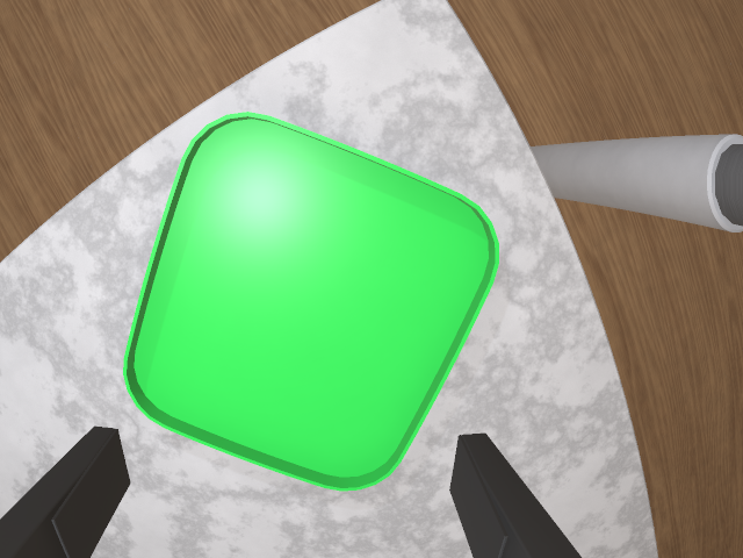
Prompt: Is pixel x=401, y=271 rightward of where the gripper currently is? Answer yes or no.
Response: yes

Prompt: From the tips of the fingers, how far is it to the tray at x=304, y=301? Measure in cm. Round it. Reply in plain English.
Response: Straight-line range from the fingertips to the tray at x=304, y=301: 24 cm.

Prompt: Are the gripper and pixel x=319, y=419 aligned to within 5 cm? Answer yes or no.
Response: no

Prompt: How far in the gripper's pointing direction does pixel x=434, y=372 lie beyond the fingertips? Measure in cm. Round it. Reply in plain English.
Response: Ignoring sideways offset, pixel x=434, y=372 is ahead of the fingertips along the approach axis by 24 cm.

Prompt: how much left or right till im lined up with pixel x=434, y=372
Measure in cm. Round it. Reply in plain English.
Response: Measured sideways from the fingers, the position of pixel x=434, y=372 is 10 cm right.

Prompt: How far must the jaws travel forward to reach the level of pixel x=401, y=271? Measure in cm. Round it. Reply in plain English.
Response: Counting only the direction the gripper points, pixel x=401, y=271 is ahead of the jaw tips by 24 cm.

